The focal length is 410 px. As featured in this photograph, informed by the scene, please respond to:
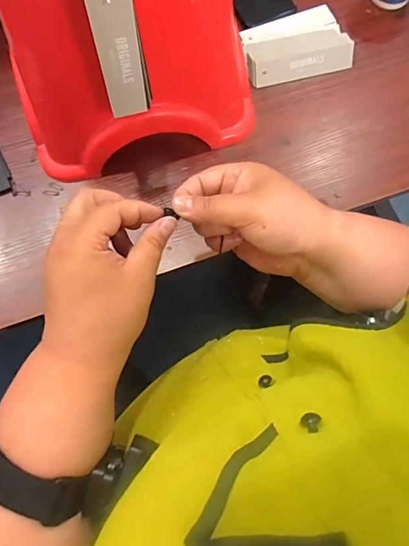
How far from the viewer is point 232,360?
1.127 ft

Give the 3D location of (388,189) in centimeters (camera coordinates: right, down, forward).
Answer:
(21.3, -9.7, 47.4)

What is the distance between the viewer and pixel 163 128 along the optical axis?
436 millimetres

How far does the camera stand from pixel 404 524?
165 mm

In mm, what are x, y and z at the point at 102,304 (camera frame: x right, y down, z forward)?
(-65, 19, 259)

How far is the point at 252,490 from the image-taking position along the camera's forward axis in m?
0.19

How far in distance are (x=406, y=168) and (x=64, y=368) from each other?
1.409 ft

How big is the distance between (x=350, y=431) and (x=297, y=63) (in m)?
0.46

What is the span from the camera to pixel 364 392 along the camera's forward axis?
0.700ft

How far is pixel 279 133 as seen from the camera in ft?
1.63

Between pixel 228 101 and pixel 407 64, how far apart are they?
0.821 feet

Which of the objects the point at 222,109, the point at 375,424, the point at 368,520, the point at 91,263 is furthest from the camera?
the point at 222,109

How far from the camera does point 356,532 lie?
169 mm

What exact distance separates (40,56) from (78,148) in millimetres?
104

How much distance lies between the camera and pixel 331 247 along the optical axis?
29.4 cm

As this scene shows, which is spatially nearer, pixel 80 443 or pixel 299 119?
pixel 80 443

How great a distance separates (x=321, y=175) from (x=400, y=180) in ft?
0.30

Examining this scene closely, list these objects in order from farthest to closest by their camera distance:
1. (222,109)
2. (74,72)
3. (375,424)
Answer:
(222,109)
(74,72)
(375,424)

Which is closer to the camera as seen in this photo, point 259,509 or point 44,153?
point 259,509

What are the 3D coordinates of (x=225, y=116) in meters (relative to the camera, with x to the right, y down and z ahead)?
(0.024, -0.181, 0.463)

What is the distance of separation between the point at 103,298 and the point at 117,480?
0.12 m

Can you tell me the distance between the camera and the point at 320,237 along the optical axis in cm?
29.3

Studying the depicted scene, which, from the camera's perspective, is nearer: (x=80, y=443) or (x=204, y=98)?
(x=80, y=443)
